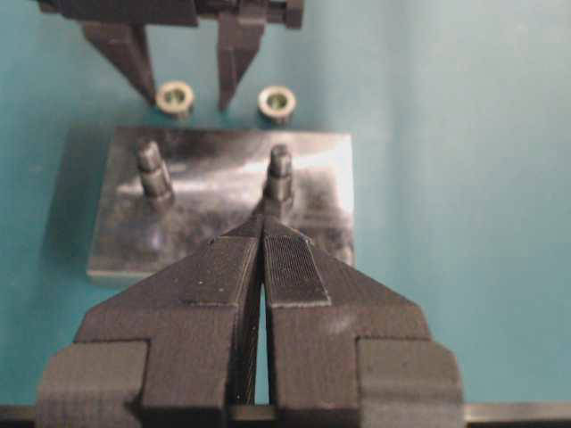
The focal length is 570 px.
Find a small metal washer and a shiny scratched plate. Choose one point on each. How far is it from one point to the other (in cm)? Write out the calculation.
Small metal washer: at (277, 100), depth ≈ 39.2 cm
Shiny scratched plate: at (217, 167), depth ≈ 34.5 cm
Gap in the image plane ≈ 6.2 cm
Depth gap = 39.2 − 34.5 = 4.7 cm
Straight-line distance = √(gap in the image plane² + depth gap²) = √(6.2² + 4.7²) = 7.8 cm
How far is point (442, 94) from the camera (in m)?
0.40
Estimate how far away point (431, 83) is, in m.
0.41
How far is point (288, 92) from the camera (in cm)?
38.5
